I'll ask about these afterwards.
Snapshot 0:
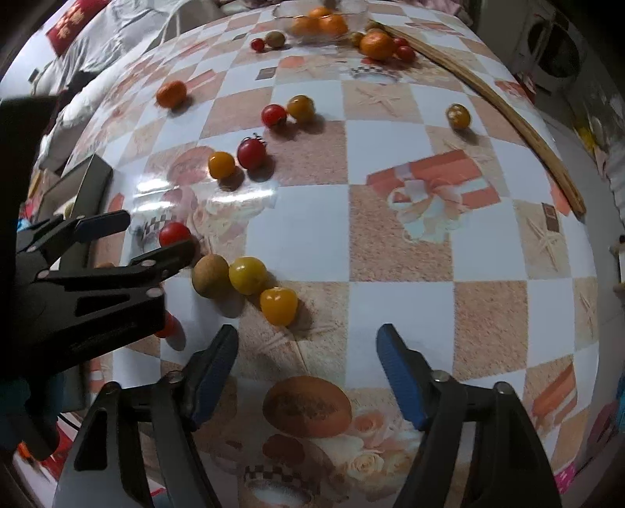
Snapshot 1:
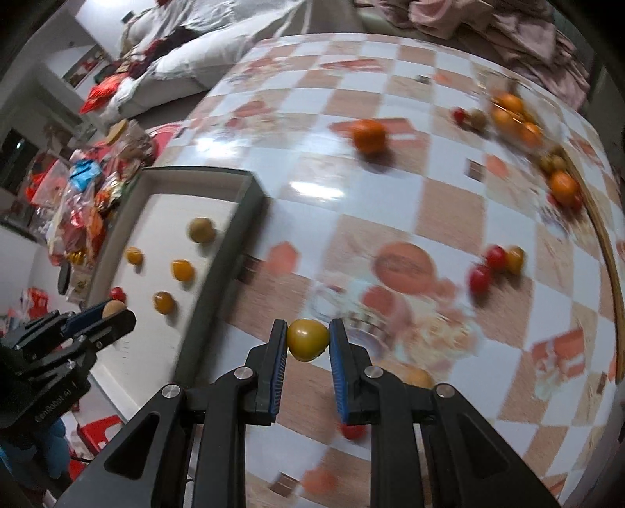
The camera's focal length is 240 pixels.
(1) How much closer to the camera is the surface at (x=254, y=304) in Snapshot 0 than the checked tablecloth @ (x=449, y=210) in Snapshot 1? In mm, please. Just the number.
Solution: 40
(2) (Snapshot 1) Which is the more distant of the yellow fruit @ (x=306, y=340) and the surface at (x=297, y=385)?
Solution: surface at (x=297, y=385)
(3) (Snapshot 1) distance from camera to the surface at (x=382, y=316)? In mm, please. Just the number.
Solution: 176
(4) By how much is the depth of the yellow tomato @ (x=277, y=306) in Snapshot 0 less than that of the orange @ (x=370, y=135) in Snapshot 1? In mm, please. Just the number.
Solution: 68
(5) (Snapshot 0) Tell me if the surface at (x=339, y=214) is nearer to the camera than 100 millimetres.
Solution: no
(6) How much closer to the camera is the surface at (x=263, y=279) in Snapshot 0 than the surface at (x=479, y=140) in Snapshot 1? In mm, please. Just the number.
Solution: 57
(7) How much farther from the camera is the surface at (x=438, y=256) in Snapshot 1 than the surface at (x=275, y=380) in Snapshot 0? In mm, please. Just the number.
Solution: 45
